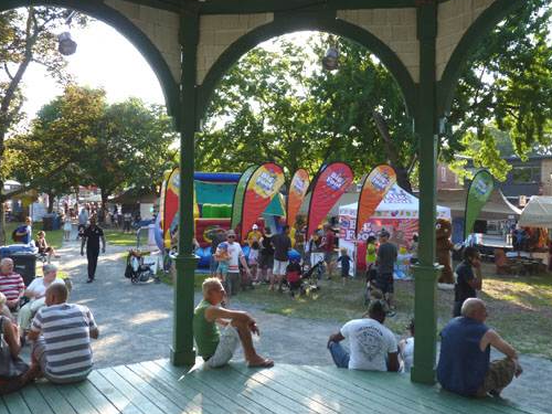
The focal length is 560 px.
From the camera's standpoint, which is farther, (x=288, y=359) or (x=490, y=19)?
(x=288, y=359)

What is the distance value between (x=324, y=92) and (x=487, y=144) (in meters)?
6.54

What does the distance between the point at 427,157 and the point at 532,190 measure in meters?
42.9

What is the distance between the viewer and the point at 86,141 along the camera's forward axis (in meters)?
16.7

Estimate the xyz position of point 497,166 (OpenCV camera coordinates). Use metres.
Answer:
(8.93, -1.65, 22.38)

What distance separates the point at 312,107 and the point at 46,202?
45.6 meters

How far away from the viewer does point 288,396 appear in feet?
15.7

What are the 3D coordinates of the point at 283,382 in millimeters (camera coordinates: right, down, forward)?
(67, 1614, 5171)

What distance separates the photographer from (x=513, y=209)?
2385cm

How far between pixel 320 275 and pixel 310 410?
1200cm

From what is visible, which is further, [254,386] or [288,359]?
[288,359]

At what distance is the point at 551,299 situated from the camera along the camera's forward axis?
13.8 m

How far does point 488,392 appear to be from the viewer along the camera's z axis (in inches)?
193

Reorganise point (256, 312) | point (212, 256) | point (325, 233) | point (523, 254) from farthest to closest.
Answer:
1. point (523, 254)
2. point (325, 233)
3. point (212, 256)
4. point (256, 312)

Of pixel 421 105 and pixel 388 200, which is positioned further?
pixel 388 200

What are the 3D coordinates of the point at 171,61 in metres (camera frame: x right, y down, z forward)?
(-1.08, -1.52, 5.82)

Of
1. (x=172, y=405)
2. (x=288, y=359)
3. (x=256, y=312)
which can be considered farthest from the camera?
(x=256, y=312)

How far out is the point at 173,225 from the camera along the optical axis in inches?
639

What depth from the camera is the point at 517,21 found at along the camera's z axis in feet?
53.7

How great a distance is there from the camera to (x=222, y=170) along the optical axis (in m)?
25.6

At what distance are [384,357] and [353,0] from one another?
3.60m

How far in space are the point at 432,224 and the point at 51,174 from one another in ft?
41.6

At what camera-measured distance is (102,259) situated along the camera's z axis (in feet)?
65.1
